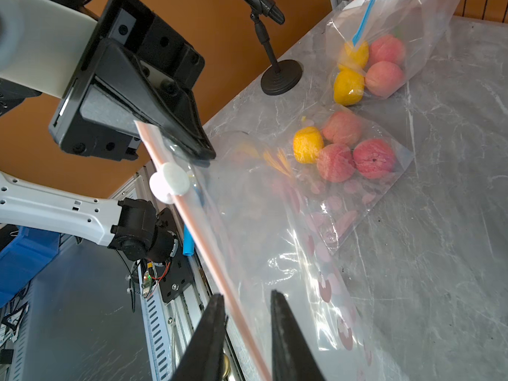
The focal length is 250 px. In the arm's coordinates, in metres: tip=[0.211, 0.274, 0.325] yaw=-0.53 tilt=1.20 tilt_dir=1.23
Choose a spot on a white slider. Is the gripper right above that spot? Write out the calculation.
White slider: at (170, 182)
Where the gripper would land: (358, 362)
Offset right in the image ≈ -0.026 m
Offset up in the image ≈ 0.045 m
Image right, in the arm's axes = (cos(yaw), sin(yaw)) = (cos(-0.53), sin(-0.53)) = (0.863, -0.506)
Image up, in the arm's axes = (-sin(yaw), cos(yaw)) = (0.506, 0.863)
Move = offset right × image right + offset up × image up = -0.026 × (0.863, -0.506) + 0.045 × (0.506, 0.863) = (0.000, 0.052) m
New position = tip + move = (0.211, 0.274) + (0.000, 0.052) = (0.211, 0.326) m
Distance to move = √(0.000² + 0.052²) = 0.052 m
Lined up (within 0.02 m)? 0.052 ≥ 0.02, so no
